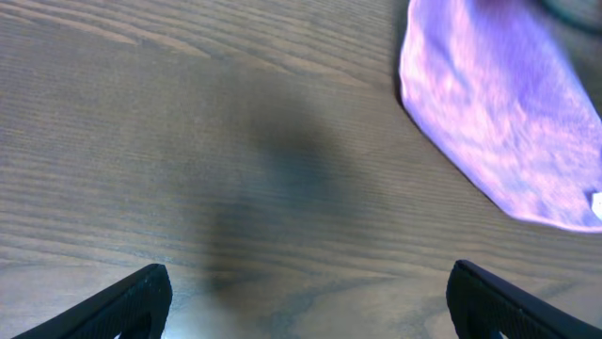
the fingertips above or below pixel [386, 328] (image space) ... Above
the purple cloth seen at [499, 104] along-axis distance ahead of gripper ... 27.1 cm
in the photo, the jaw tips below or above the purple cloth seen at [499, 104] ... Below
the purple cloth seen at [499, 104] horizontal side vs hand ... Right
